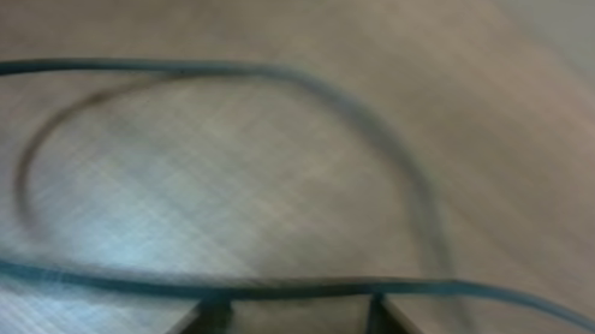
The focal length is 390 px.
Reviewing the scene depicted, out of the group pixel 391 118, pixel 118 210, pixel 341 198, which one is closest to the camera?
pixel 118 210

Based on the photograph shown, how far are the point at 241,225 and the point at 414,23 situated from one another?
0.478 feet

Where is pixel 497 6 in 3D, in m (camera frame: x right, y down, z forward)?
(0.111, -0.089, 0.214)

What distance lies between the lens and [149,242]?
0.470ft

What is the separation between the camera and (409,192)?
0.18 meters

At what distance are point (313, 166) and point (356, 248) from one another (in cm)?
3.9

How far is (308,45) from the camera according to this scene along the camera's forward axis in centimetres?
19.0

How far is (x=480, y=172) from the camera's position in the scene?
192mm

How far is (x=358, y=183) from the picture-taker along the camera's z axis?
0.17 m

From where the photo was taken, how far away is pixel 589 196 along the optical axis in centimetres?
20.6

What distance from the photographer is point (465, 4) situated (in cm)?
22.2

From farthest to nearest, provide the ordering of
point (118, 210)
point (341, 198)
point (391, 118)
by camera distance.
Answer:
point (391, 118) > point (341, 198) > point (118, 210)

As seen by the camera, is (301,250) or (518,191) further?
(518,191)

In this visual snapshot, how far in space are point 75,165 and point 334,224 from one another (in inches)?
4.05

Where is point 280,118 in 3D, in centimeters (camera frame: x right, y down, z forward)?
(-0.7, -2.1, 17.3)

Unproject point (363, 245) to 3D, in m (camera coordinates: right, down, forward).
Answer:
(0.028, 0.033, 0.164)

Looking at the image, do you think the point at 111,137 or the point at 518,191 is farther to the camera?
the point at 518,191

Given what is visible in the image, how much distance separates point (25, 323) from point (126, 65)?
0.10m

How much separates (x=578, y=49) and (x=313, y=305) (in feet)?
0.63

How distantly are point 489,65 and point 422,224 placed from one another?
10.7 centimetres

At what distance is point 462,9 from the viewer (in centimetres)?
22.3

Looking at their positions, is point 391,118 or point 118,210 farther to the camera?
point 391,118

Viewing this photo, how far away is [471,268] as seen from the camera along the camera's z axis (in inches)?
6.85
